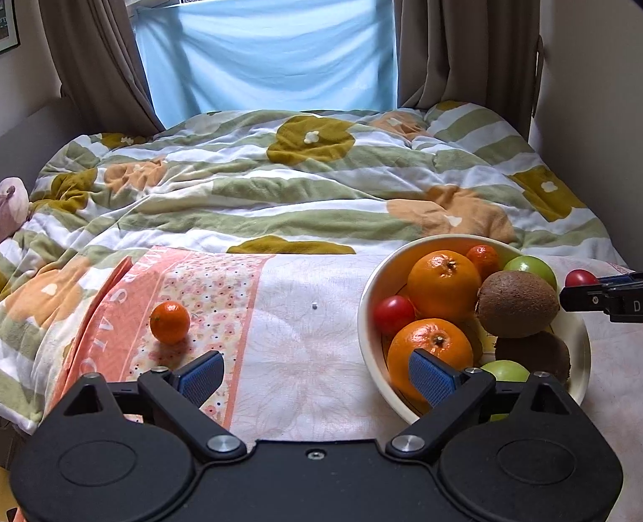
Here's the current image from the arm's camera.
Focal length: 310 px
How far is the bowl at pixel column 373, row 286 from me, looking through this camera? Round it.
24 cm
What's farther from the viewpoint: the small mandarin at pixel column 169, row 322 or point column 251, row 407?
the small mandarin at pixel column 169, row 322
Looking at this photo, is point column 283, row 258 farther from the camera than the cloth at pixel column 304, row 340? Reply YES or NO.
YES
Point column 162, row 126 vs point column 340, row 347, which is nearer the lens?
point column 340, row 347
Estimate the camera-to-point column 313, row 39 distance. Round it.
112 cm
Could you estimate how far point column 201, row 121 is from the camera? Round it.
111 cm
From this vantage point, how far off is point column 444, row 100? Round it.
102 cm
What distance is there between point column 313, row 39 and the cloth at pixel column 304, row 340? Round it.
136 cm
